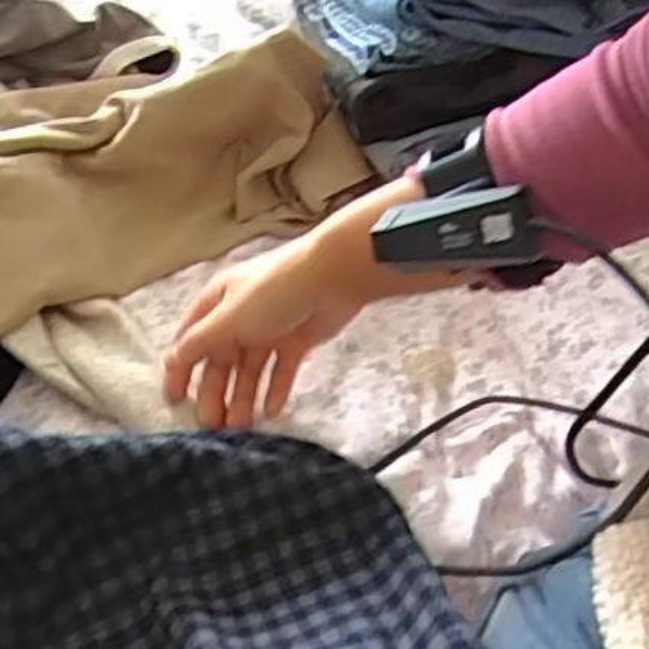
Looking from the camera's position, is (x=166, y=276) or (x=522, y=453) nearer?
(x=522, y=453)

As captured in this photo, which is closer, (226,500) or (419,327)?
(226,500)

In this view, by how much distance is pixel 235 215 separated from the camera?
716 mm

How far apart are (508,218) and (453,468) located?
21.0cm

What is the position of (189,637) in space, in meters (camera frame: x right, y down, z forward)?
(-0.064, 0.143, 0.422)

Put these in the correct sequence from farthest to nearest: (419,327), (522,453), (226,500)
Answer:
1. (419,327)
2. (522,453)
3. (226,500)

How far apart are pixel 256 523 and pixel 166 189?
30.7cm

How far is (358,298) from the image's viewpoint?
0.50 m

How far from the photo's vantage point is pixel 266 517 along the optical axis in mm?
474

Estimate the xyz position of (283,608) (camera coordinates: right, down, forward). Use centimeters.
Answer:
(-2.2, 13.5, 44.7)

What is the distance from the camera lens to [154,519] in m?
0.47

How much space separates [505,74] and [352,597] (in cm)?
40.5

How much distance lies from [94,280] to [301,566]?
0.25m

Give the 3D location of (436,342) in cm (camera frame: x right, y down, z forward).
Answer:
(7.3, 1.1, 62.1)

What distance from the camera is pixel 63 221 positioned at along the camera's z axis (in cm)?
61.1

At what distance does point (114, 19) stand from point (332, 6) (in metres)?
0.21

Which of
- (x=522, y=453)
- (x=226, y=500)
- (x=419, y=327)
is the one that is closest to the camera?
(x=226, y=500)

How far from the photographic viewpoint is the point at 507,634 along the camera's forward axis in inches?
16.39

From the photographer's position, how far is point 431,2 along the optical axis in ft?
2.08

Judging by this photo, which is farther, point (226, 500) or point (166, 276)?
point (166, 276)

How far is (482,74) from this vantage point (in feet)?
2.22

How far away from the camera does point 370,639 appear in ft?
1.37

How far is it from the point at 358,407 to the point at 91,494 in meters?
0.19
